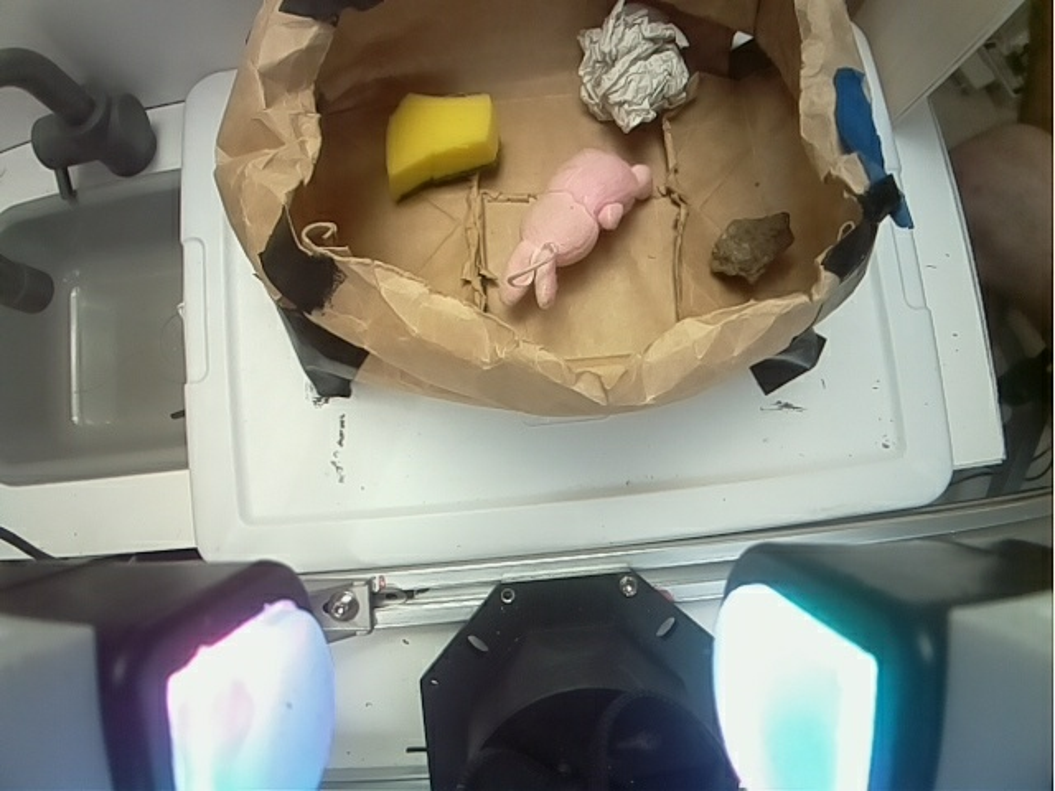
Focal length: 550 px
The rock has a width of 3 centimetres.
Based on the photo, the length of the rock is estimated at 4 centimetres.
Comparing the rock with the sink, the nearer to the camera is the rock.
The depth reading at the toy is 25 centimetres.
